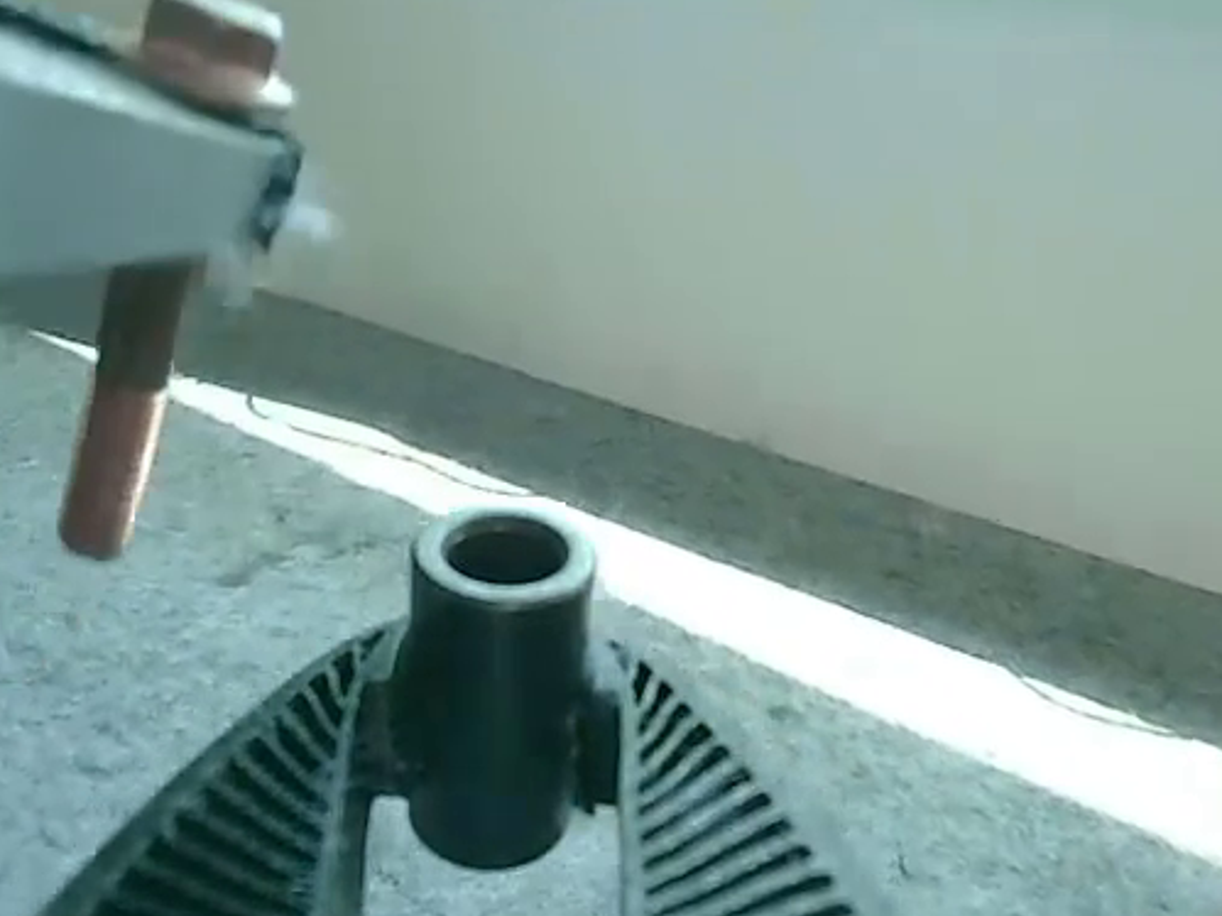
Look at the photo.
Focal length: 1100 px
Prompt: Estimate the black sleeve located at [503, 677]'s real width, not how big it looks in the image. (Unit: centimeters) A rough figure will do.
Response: 2 cm

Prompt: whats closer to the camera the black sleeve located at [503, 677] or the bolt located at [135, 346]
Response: The black sleeve

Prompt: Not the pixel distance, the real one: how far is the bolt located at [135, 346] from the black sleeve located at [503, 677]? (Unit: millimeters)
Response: 66 mm

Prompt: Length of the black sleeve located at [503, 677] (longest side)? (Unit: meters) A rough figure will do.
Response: 0.04 m

